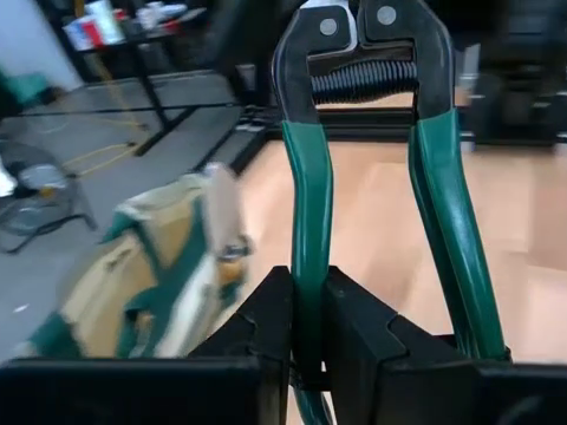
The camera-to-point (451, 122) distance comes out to 97 millimeters.
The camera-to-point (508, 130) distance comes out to 493 millimeters.
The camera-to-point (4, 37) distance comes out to 3649 millimeters.
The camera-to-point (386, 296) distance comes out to 369 millimeters.
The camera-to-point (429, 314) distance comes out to 345 millimeters.
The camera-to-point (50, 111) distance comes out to 4078 millimeters.
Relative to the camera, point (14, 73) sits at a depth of 3807 millimeters.
